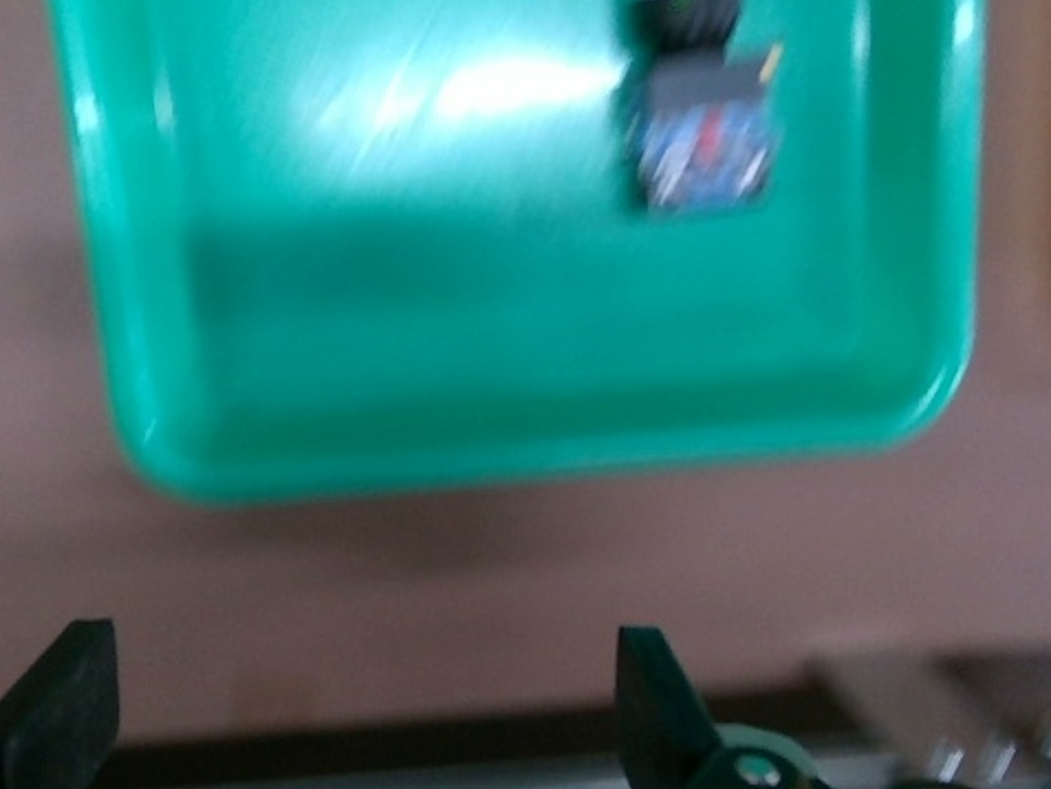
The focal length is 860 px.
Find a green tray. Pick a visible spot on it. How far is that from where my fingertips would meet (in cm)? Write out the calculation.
Where the fingertips would meet: pixel (374, 649), depth ≈ 16.4 cm
Green tray: pixel (142, 360), depth ≈ 25.0 cm
Ahead = object depth − fingertip depth = 25.0 − 16.4 = 8.6 cm
Right of the fingertips ≈ -7.4 cm
Down from the fingertips ≈ -5.3 cm
Straight-line distance = √(ahead² + right² + down²) = √(8.6² + (-7.4)² + (-5.3)²) = 12.5 cm
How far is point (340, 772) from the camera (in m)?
0.27
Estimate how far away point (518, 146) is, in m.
0.26
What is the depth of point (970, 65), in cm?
23.2
